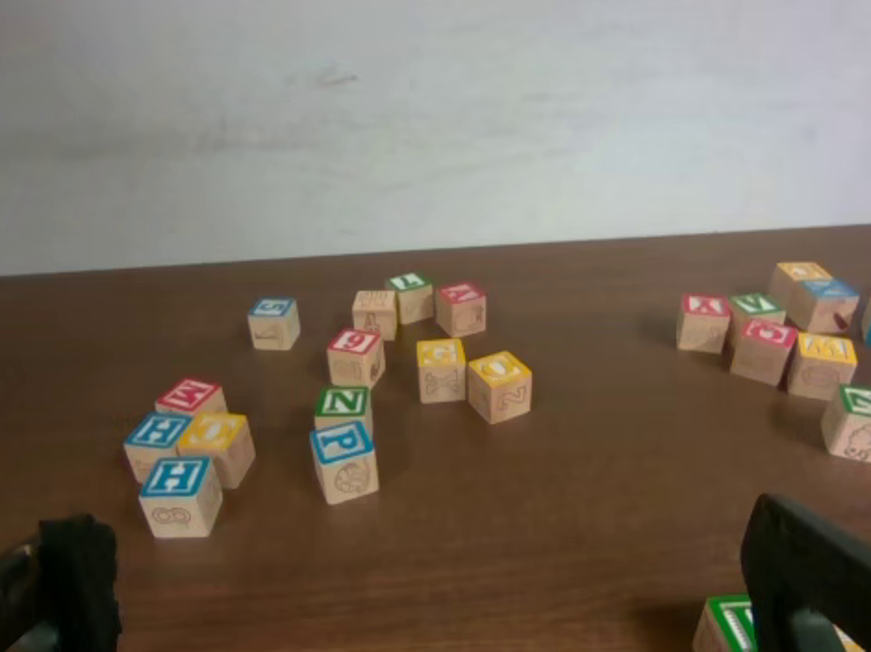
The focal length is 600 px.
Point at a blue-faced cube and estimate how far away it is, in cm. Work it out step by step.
Location: (180, 499)
Opposite edges: (139, 498), (221, 498)
Size in pixels = 221 - 139 = 82 px
True size ≈ 4.1 cm
Distance = focal length × true size / size in pixels = 600 × 4.1 / 82 = 30.0 cm
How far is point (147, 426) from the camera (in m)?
0.348
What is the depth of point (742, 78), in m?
0.549
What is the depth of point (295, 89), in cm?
54.4
